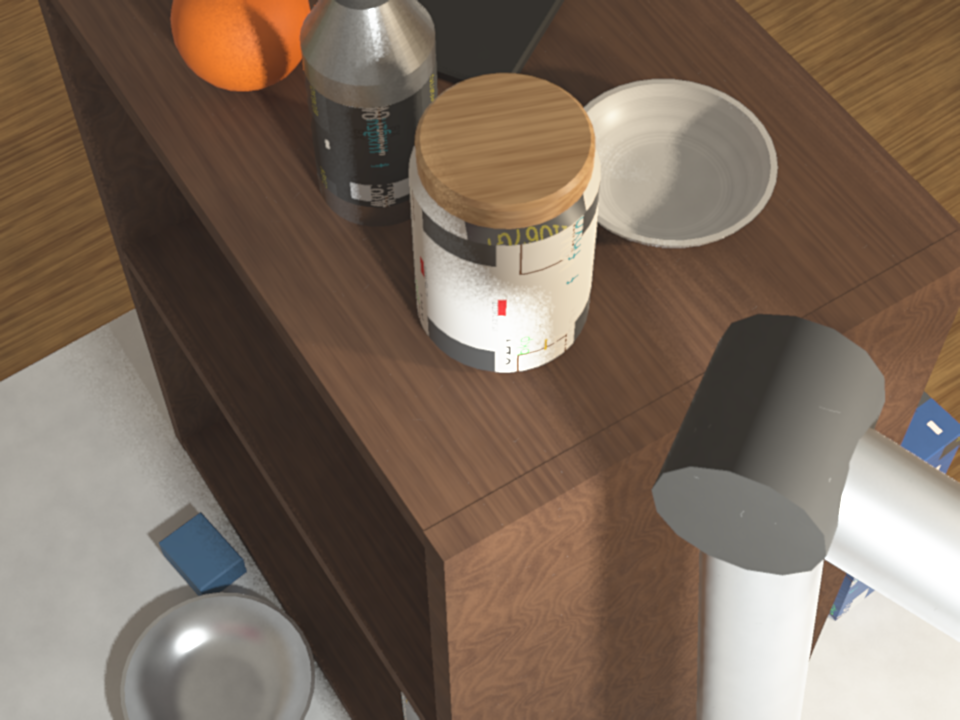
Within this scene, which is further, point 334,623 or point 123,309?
point 123,309

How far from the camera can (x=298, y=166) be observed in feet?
2.639

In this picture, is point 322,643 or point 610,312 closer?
point 610,312

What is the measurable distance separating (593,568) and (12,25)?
74.78 inches

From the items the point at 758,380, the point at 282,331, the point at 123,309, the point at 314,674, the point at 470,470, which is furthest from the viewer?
the point at 123,309

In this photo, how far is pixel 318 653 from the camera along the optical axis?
1.210 m

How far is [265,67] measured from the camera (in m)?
0.797

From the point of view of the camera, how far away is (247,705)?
3.942ft

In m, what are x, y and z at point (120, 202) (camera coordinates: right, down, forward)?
(-0.233, -0.102, 1.060)

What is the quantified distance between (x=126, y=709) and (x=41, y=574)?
152 millimetres

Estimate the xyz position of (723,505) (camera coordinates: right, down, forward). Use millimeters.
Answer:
(79, 47, 529)

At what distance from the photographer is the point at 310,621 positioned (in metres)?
1.224

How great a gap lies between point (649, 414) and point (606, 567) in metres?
0.110

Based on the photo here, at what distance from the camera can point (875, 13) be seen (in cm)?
244.0

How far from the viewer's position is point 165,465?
1316mm

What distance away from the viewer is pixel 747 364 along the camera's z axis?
1.763 ft

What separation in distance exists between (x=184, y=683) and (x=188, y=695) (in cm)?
1.0

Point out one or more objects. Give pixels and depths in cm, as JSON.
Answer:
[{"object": "block", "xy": [202, 556], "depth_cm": 124.3}, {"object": "bowl", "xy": [679, 163], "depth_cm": 79.9}]
